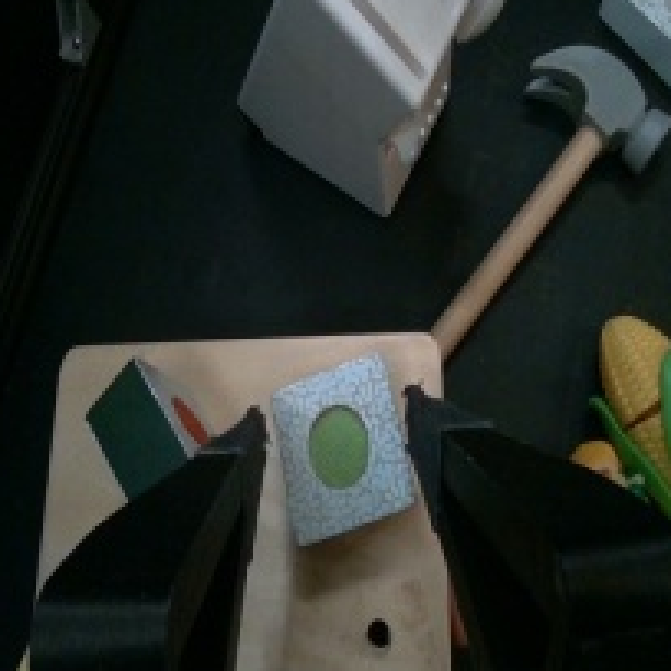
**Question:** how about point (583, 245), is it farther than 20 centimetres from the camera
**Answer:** yep

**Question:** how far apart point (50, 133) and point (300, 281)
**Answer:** approximately 19.7 centimetres

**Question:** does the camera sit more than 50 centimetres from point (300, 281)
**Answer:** nope

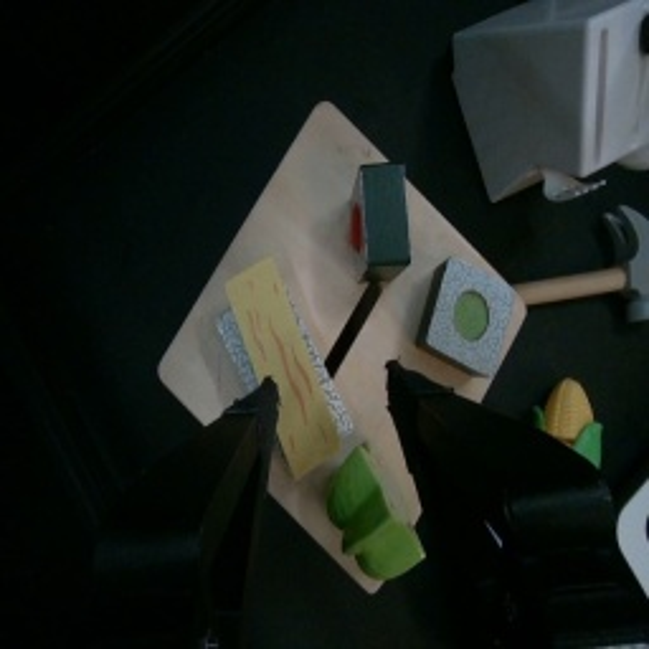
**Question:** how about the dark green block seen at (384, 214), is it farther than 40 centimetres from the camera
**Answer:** nope

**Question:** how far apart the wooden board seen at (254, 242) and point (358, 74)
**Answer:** approximately 17.5 centimetres

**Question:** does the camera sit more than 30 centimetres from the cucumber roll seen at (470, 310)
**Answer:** nope

